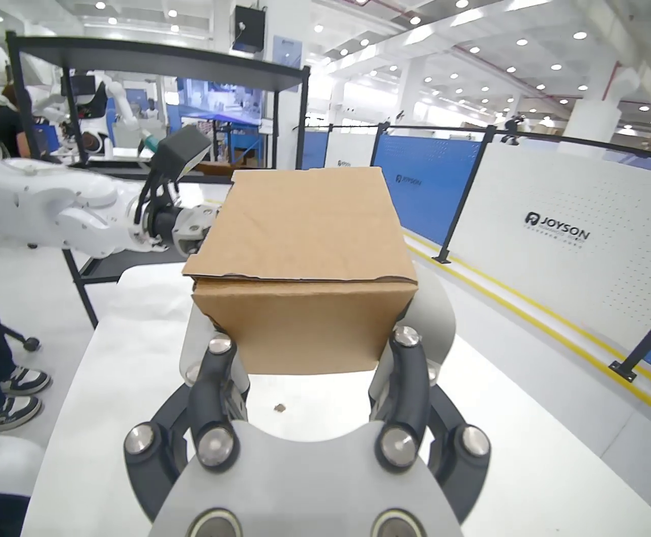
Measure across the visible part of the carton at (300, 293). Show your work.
Physical size: about 10.5 cm
Edge pixels: (296, 170), (303, 374)
Size in the image = sqrt((303 - 296)^2 + (374 - 170)^2) = 204 px
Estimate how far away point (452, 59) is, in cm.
402.2
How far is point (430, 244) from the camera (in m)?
2.673
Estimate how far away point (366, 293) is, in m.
0.084
